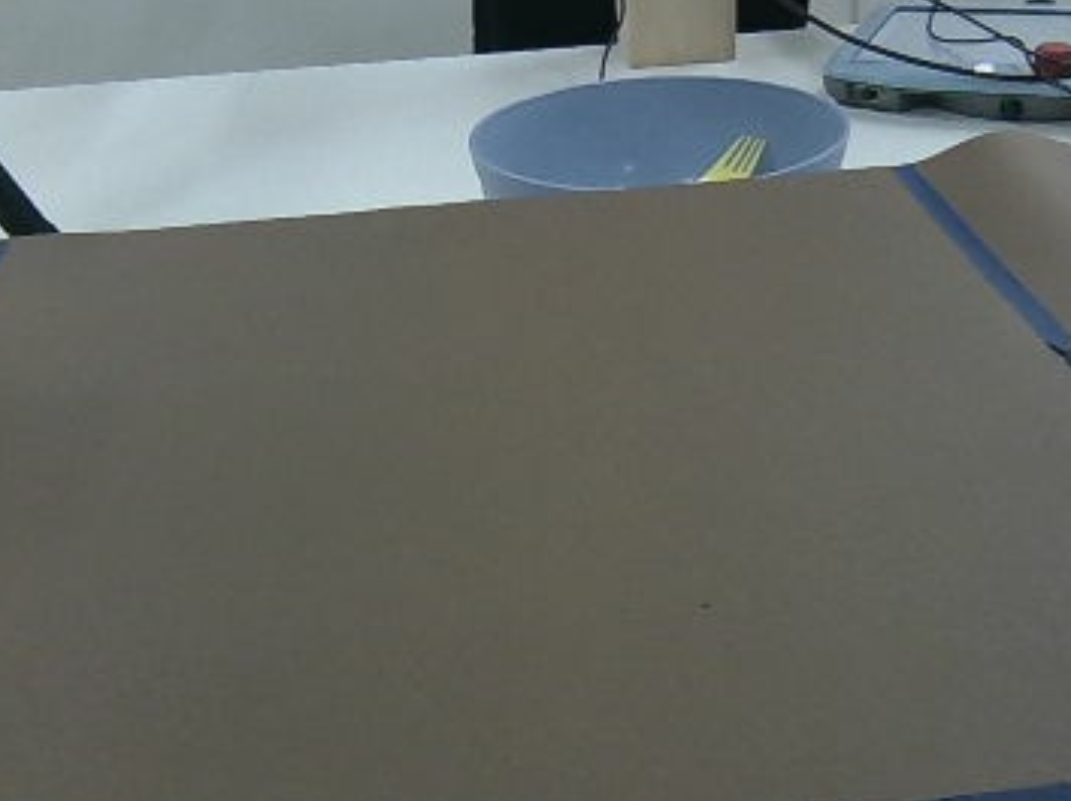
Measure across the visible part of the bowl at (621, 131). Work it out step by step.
Real size ≈ 19.8 cm
Edges: (470, 145), (844, 115)
Size in pixels = √((844 - 470)² + (145 - 115)²) = 375 px
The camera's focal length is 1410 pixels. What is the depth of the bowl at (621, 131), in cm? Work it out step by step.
Depth = focal length × real size / size in pixels = 1410 × 19.8 / 375 = 74.4 cm
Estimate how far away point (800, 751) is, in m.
0.312
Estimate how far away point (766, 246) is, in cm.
56.4
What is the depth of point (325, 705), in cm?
33.2
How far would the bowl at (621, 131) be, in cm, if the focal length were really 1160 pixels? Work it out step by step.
Depth = focal length × real size / size in pixels = 1160 × 19.8 / 375 = 61.2 cm
